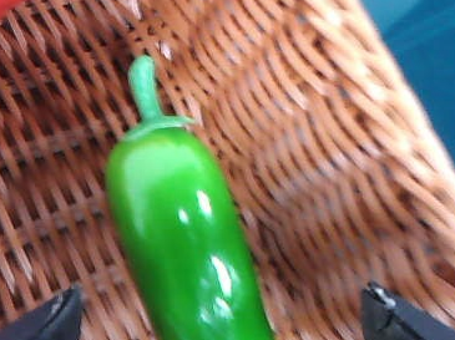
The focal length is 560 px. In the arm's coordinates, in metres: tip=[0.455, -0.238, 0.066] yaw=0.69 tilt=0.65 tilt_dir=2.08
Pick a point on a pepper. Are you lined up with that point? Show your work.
Pepper: pixel (171, 204)
Where the gripper would land if it went straight down: (218, 308)
Offset right in the picture ≈ -0.012 m
Offset up in the picture ≈ 0.025 m
Picture right, in the arm's axes = (cos(yaw), sin(yaw)) = (cos(0.69), sin(0.69)) = (0.771, 0.637)
Picture up, in the arm's axes = (-sin(yaw), cos(yaw)) = (-0.637, 0.771)
Move = offset right * picture right + offset up * picture up = -0.012 * (0.771, 0.637) + 0.025 * (-0.637, 0.771) = (-0.025, 0.012) m
Goal = tip + move = (0.455, -0.238) + (-0.025, 0.012) = (0.430, -0.226) m
Distance to move = sqrt((-0.025)^2 + 0.012^2) = 0.028 m
Lined up (within 0.02 m)? 0.028 >= 0.02, so no
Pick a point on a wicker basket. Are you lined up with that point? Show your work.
Wicker basket: pixel (262, 40)
Where the gripper would land if it went straight down: (218, 308)
Offset right in the picture ≈ 0.012 m
Offset up in the picture ≈ 0.073 m
Picture right, in the arm's axes = (cos(yaw), sin(yaw)) = (cos(0.69), sin(0.69)) = (0.771, 0.637)
Picture up, in the arm's axes = (-sin(yaw), cos(yaw)) = (-0.637, 0.771)
Move = offset right * picture right + offset up * picture up = 0.012 * (0.771, 0.637) + 0.073 * (-0.637, 0.771) = (-0.037, 0.064) m
Goal = tip + move = (0.455, -0.238) + (-0.037, 0.064) = (0.418, -0.174) m
Distance to move = sqrt((-0.037)^2 + 0.064^2) = 0.074 m
Lined up (within 0.02 m)? 0.074 >= 0.02, so no
